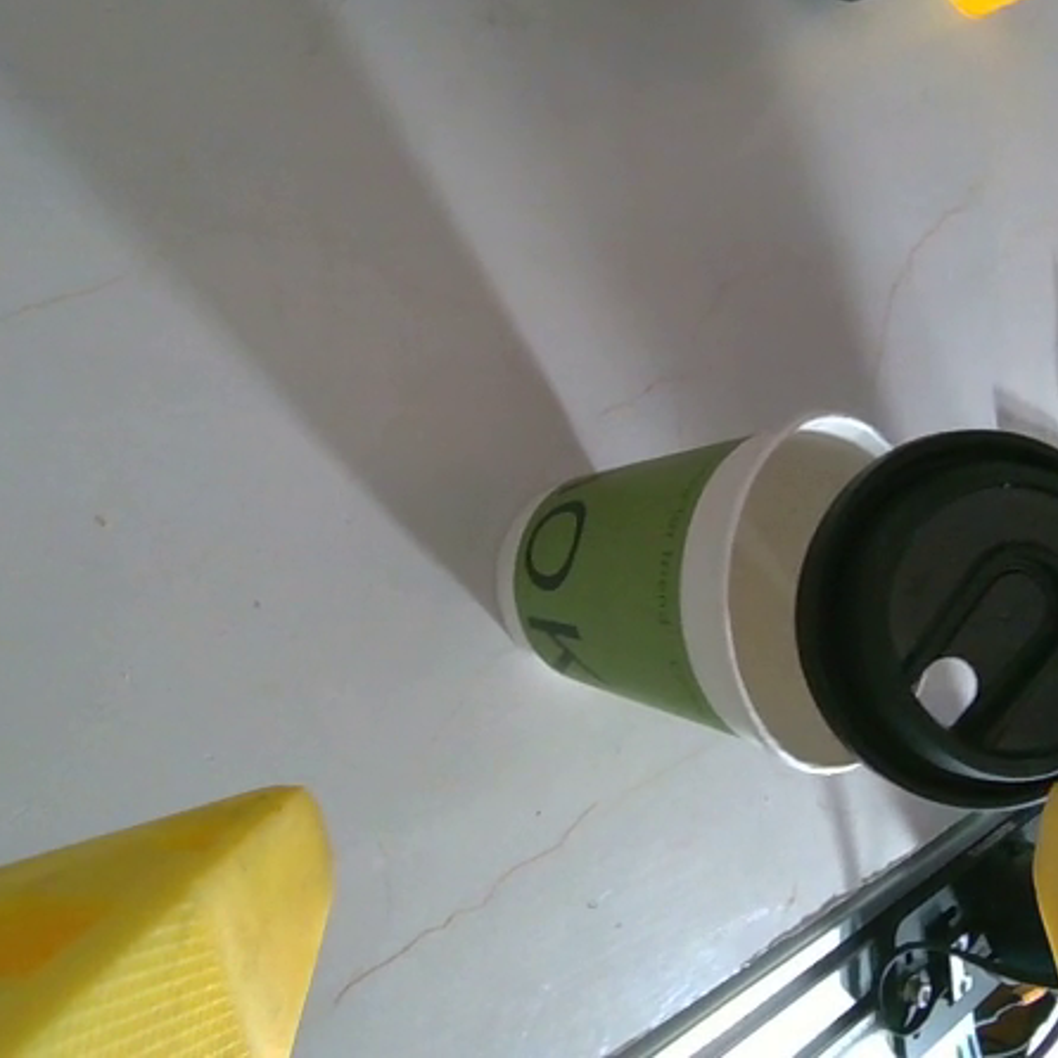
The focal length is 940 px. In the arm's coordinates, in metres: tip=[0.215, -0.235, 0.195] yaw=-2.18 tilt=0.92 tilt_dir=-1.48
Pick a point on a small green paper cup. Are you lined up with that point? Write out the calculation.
Small green paper cup: pixel (644, 596)
Where the gripper would land if it went straight down: (149, 689)
Gap right in the image ≈ 0.085 m
Gap up in the image ≈ 0.021 m
Image right, in the arm's axes = (cos(yaw), sin(yaw)) = (cos(-2.18), sin(-2.18)) = (-0.572, -0.820)
Image up, in the arm's axes = (-sin(yaw), cos(yaw)) = (0.820, -0.572)
Move = gap right * image right + gap up * image up = 0.085 * (-0.572, -0.820) + 0.021 * (0.820, -0.572) = (-0.031, -0.082) m
Goal = tip + move = (0.215, -0.235) + (-0.031, -0.082) = (0.184, -0.317) m
Distance to move = sqrt((-0.031)^2 + (-0.082)^2) = 0.088 m
Lined up (within 0.02 m)? 0.088 >= 0.02, so no
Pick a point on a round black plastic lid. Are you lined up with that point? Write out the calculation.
Round black plastic lid: pixel (978, 617)
Where the gripper would land if it went straight down: (149, 689)
Gap right in the image ≈ 0.121 m
Gap up in the image ≈ 0.016 m
Image right, in the arm's axes = (cos(yaw), sin(yaw)) = (cos(-2.18), sin(-2.18)) = (-0.572, -0.820)
Image up, in the arm's axes = (-sin(yaw), cos(yaw)) = (0.820, -0.572)
Move = gap right * image right + gap up * image up = 0.121 * (-0.572, -0.820) + 0.016 * (0.820, -0.572) = (-0.056, -0.108) m
Goal = tip + move = (0.215, -0.235) + (-0.056, -0.108) = (0.159, -0.343) m
Distance to move = sqrt((-0.056)^2 + (-0.108)^2) = 0.122 m
Lined up (within 0.02 m)? 0.122 >= 0.02, so no
